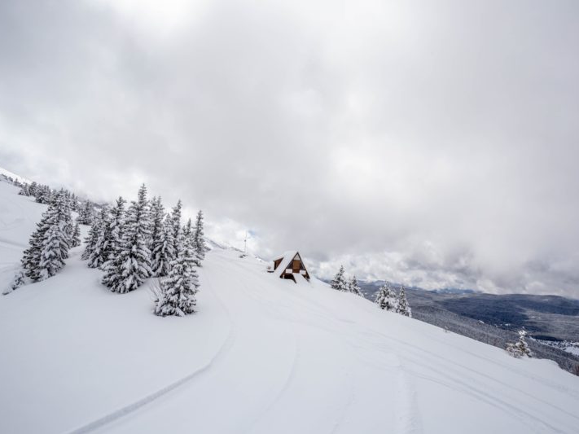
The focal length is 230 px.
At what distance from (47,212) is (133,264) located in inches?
717

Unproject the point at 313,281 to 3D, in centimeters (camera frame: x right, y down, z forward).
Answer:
(535, 1329, 4751)

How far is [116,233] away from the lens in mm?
28656

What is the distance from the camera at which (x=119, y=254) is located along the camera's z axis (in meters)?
25.4

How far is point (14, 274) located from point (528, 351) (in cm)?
7271

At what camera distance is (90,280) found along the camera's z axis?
1053 inches

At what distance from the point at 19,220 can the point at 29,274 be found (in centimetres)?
5762

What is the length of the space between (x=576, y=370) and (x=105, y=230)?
58675 millimetres

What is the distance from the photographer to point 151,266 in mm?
30359

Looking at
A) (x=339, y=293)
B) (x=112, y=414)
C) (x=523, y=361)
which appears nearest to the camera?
(x=112, y=414)

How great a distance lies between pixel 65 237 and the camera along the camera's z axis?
31924 millimetres

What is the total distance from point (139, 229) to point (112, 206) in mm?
7537

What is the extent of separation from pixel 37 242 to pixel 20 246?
37500 millimetres

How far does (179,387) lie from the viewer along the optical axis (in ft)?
31.5

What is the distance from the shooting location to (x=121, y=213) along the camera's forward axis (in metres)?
29.1

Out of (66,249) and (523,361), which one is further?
(66,249)

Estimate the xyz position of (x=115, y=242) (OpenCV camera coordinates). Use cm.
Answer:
(-2040, 297, 2774)

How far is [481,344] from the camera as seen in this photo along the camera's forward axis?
2201cm

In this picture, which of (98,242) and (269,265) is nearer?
(98,242)

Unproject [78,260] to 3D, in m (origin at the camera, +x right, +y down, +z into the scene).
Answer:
(-32.22, 6.63, 36.28)

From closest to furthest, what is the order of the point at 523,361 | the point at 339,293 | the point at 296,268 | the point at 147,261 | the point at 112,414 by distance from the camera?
the point at 112,414
the point at 523,361
the point at 147,261
the point at 339,293
the point at 296,268

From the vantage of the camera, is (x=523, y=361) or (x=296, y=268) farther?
(x=296, y=268)

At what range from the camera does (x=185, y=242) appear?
20395 millimetres
